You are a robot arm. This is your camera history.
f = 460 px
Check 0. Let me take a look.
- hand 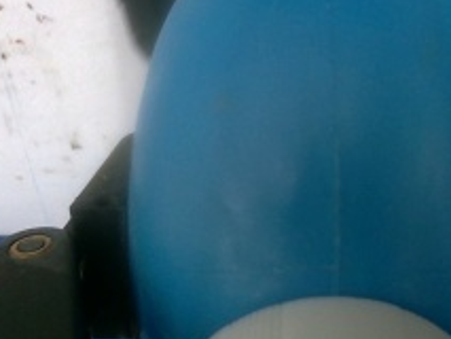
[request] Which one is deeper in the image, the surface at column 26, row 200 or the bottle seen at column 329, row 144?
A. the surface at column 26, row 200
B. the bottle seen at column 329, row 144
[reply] A
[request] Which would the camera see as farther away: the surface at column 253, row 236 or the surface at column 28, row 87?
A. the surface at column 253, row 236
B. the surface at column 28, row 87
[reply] B
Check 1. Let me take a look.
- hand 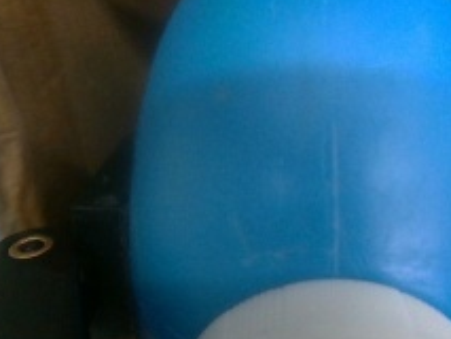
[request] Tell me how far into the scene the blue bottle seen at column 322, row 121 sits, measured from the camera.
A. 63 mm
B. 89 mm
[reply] A
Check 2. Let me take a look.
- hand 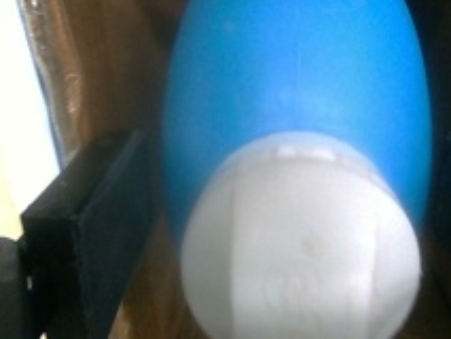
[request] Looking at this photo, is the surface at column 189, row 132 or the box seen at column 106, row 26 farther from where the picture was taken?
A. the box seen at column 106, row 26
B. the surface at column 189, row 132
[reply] A
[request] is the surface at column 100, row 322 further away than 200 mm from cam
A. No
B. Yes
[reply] A
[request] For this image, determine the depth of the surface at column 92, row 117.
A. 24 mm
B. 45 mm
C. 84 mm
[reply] C
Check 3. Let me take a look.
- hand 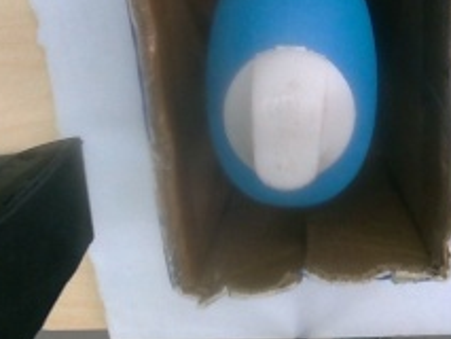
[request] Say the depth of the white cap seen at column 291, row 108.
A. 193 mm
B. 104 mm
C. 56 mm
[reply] B
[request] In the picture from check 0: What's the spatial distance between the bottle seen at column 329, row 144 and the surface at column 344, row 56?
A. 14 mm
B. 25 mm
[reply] A
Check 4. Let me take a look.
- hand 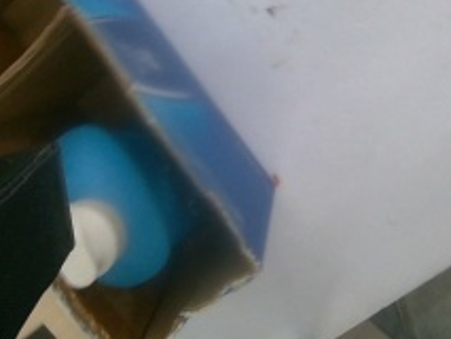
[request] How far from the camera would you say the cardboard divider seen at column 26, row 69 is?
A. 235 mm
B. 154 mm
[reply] A
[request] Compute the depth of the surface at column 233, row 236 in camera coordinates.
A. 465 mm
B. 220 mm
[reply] B
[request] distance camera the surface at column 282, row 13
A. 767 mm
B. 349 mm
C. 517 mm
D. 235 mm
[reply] B
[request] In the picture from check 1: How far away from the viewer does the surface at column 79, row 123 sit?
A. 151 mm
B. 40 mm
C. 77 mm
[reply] C
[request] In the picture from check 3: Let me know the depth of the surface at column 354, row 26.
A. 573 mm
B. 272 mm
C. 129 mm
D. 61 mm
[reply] C
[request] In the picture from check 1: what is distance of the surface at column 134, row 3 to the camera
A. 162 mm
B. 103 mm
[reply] B
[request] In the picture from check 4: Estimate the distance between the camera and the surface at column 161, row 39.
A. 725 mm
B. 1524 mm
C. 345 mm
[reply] C
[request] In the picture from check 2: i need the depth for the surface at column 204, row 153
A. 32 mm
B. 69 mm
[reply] B
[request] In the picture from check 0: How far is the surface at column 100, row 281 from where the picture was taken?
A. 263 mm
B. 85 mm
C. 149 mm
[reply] B
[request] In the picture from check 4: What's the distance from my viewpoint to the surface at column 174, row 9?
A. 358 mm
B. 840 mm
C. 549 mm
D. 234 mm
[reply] A
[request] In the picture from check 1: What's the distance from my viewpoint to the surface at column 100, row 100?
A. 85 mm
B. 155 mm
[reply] A
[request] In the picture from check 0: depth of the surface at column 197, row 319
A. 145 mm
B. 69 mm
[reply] B
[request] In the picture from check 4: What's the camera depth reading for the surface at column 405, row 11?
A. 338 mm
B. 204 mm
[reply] A
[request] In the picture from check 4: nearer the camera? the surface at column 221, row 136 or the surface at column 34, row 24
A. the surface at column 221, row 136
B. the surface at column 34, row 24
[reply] A
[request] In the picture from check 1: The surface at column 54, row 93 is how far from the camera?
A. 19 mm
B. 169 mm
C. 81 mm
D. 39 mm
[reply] C
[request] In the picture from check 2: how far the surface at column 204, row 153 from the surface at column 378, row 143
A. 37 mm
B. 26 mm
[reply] B
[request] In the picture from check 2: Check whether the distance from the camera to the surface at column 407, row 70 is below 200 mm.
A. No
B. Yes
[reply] B
